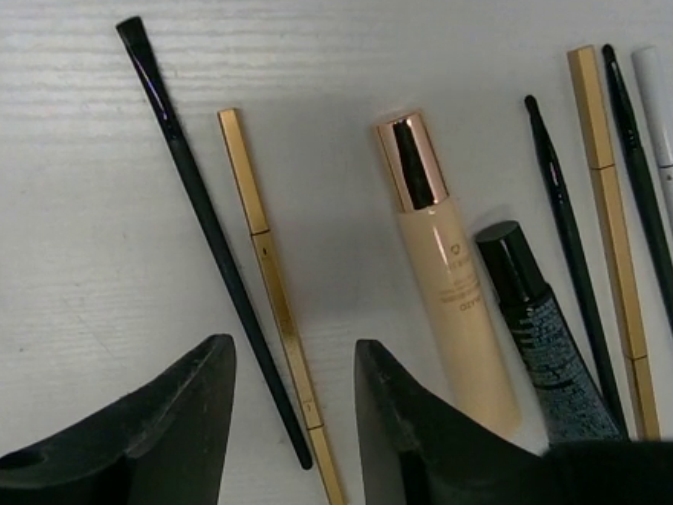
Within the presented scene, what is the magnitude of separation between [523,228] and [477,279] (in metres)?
0.03

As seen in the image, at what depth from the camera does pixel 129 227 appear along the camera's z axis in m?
0.19

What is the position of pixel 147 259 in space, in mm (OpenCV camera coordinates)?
(-62, 2, 195)

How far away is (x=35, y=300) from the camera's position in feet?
0.64

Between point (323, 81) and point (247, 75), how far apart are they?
0.02 m

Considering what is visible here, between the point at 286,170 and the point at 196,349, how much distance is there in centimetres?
8.2

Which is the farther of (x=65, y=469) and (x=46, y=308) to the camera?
(x=46, y=308)

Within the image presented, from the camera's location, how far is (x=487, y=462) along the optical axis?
73mm

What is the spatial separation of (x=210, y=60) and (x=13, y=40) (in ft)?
0.19

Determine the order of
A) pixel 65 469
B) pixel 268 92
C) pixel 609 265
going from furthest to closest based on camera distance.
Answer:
pixel 609 265
pixel 268 92
pixel 65 469

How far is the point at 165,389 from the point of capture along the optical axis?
0.10m

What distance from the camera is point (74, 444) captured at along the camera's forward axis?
7.7 cm

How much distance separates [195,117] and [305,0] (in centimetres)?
4.9

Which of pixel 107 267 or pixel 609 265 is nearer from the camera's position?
pixel 107 267

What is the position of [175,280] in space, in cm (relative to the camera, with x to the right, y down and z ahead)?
(-5.4, 1.0, 19.8)

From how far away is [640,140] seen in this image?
8.09 inches

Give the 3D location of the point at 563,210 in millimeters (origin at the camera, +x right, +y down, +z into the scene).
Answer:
(77, -14, 207)

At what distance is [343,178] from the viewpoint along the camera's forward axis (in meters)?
0.20

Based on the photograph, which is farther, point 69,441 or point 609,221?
point 609,221

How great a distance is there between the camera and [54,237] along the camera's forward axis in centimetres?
19.0

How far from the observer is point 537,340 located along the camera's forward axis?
0.20m

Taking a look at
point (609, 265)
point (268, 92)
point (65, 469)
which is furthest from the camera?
point (609, 265)

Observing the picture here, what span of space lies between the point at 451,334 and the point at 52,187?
0.452 ft
